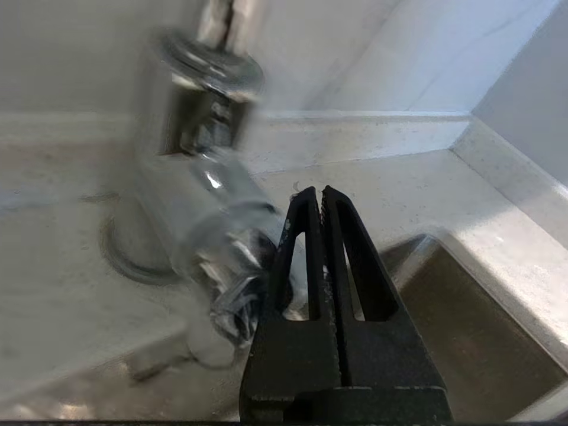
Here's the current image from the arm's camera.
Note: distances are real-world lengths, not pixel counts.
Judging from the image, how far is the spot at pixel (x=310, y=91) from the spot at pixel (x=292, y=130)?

34 mm

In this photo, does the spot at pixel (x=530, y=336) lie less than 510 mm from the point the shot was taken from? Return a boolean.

True

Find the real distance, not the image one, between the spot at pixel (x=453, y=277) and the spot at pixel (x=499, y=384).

101 mm

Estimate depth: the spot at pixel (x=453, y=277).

359 mm

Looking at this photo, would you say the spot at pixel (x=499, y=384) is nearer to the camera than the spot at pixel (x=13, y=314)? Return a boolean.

False

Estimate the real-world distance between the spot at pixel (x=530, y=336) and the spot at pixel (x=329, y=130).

243 mm

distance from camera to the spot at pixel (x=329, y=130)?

332 mm

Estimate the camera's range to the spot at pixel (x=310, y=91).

283 mm

